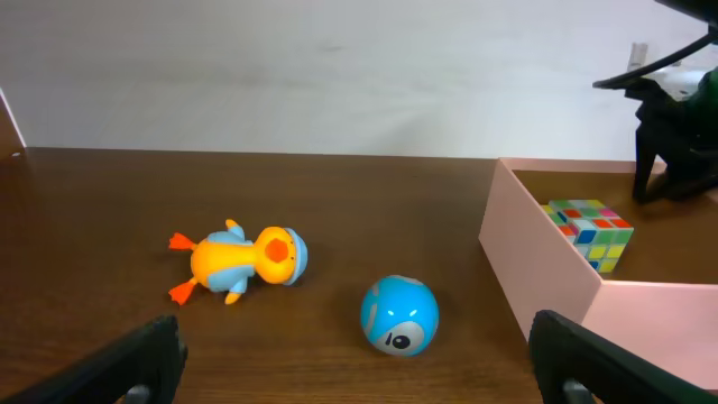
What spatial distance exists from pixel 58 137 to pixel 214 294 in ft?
1.647

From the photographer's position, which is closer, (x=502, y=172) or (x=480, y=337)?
(x=480, y=337)

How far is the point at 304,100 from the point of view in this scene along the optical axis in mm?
579

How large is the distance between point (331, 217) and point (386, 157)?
206 millimetres

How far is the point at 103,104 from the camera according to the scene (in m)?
0.579

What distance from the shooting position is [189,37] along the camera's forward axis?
0.530m

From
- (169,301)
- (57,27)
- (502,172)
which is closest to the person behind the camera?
(169,301)

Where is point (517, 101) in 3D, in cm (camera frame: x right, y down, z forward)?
(25.2, -16.2, 58.1)

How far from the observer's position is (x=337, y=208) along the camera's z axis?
47.3 centimetres

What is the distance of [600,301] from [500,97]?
43.4 cm

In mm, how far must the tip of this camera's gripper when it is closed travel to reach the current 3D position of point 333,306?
241

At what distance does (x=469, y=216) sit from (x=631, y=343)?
9.60 inches

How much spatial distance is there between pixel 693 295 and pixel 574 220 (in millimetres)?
143

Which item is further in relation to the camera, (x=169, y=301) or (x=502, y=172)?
(x=502, y=172)

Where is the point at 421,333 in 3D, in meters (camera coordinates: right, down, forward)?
(0.043, 0.093, 0.257)

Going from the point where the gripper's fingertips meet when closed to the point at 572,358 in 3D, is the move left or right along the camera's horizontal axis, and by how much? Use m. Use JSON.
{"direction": "right", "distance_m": 0.046}

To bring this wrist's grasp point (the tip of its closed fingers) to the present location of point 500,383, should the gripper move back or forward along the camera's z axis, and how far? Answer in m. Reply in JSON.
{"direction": "forward", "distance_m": 0.171}

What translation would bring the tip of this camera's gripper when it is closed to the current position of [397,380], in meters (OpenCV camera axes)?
(0.028, 0.097, 0.170)

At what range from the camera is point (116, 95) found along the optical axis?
57.2 centimetres

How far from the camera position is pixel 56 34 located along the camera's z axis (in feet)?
1.730

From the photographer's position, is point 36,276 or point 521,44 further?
point 521,44

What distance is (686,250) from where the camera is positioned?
1.185 ft

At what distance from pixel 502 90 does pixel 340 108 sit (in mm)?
257

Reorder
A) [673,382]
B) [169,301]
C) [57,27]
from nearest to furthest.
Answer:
[673,382]
[169,301]
[57,27]

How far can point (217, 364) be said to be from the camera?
0.273 m

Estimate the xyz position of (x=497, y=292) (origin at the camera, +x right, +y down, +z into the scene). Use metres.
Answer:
(0.132, 0.086, 0.350)

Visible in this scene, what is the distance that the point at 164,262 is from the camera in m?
0.372
